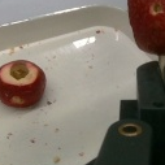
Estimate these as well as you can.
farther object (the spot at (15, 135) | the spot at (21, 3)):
the spot at (21, 3)
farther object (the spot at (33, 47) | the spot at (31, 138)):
the spot at (33, 47)
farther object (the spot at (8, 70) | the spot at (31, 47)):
the spot at (31, 47)
